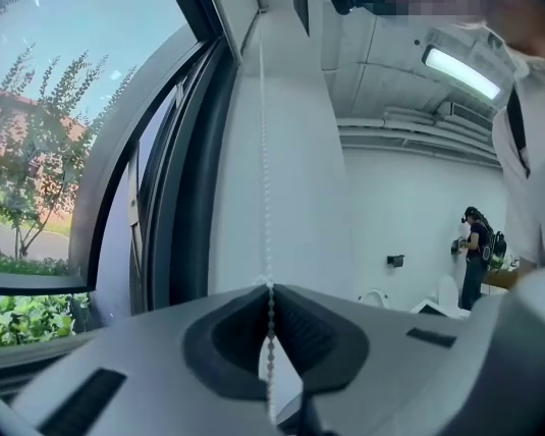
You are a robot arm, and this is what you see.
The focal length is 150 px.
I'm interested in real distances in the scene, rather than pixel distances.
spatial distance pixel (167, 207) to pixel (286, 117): 0.273 m
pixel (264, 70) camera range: 0.317 m
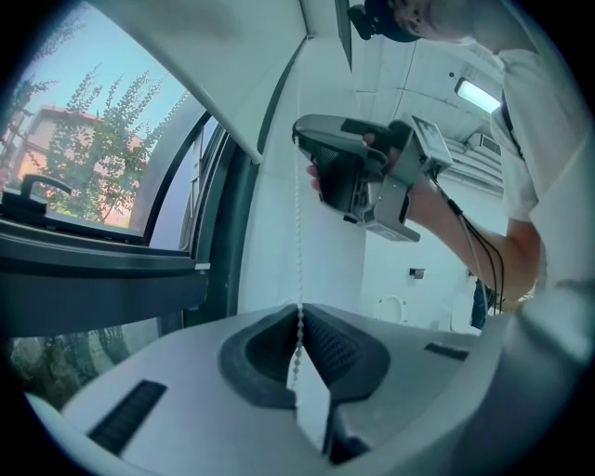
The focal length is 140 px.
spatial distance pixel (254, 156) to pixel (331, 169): 0.186 m
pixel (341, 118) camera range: 0.119 m
